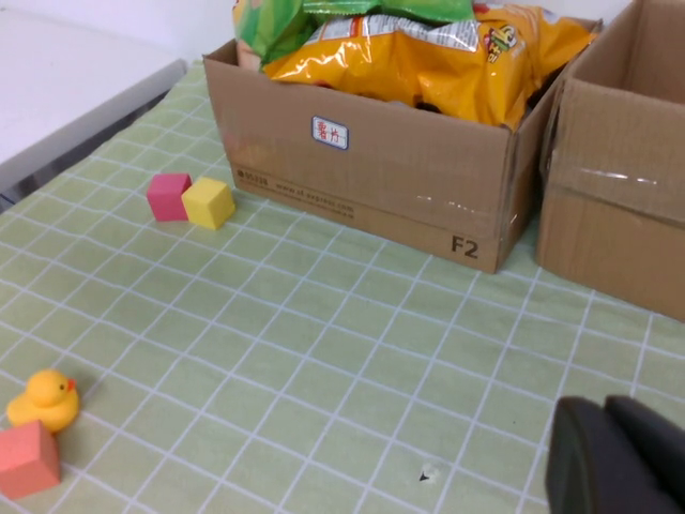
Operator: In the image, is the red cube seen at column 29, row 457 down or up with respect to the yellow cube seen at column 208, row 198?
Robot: Down
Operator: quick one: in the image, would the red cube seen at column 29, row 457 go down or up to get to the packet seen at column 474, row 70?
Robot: Up
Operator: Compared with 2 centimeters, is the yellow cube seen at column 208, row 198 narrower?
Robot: No
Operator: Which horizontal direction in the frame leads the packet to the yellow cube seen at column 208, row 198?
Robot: Left
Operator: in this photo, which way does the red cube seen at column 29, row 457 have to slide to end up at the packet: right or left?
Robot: Right
